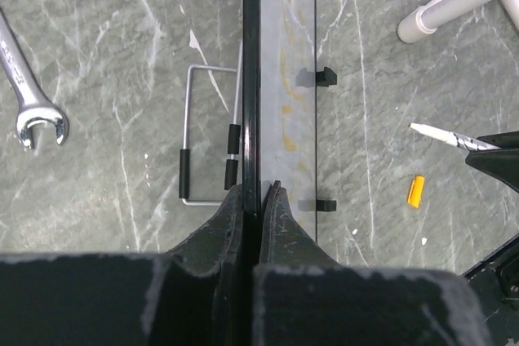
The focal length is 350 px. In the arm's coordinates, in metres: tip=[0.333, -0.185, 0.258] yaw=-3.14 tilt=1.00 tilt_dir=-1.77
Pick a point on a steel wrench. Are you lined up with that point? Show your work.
Steel wrench: pixel (6, 61)
Going straight down, the gripper lands at: (200, 186)
Gap right in the image ≈ -0.187 m
Gap up in the image ≈ 0.115 m
Image right, in the arm's axes = (cos(yaw), sin(yaw)) = (cos(-3.14), sin(-3.14)) = (-1.000, -0.002)
Image up, in the arm's axes = (-sin(yaw), cos(yaw)) = (0.002, -1.000)
Move = gap right * image right + gap up * image up = -0.187 * (-1.000, -0.002) + 0.115 * (0.002, -1.000) = (0.187, -0.115) m
New position = tip + move = (0.333, -0.185) + (0.187, -0.115) = (0.520, -0.300) m
Length of the move = sqrt(0.187^2 + (-0.115)^2) = 0.220 m
Lined up (within 0.02 m)? 0.220 >= 0.02, so no
